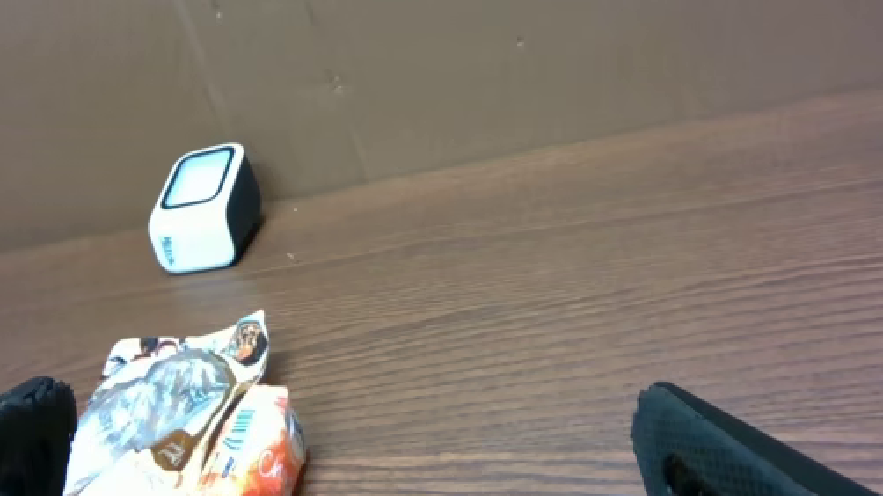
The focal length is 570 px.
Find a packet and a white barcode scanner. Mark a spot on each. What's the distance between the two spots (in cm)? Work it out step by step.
Packet: pixel (257, 454), depth ≈ 28.3 cm
White barcode scanner: pixel (203, 226), depth ≈ 55.5 cm
Offset across the image ≈ 14.5 cm
Depth offset = 55.5 - 28.3 = 27.2 cm
Straight-line distance = √(offset across the image² + depth offset²) = √(14.5² + 27.2²) = 30.8 cm
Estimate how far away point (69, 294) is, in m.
0.625
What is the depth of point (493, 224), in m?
0.501
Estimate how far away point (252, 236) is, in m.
0.623
